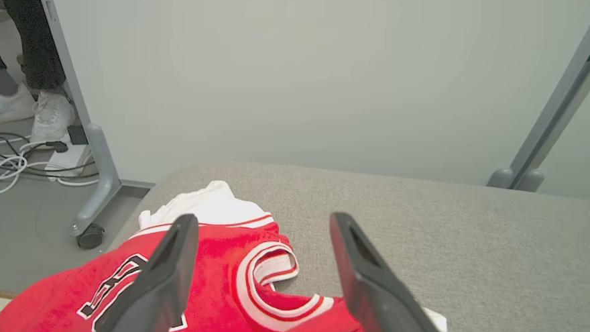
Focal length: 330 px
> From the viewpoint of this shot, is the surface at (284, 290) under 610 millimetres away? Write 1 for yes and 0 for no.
1
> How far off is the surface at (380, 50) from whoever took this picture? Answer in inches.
23.5 inches
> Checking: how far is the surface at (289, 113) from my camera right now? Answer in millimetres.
687 millimetres
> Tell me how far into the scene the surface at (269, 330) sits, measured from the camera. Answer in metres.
0.205 metres
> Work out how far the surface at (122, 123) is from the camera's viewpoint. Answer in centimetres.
73.8 centimetres
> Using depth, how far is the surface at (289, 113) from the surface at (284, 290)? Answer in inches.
17.9 inches
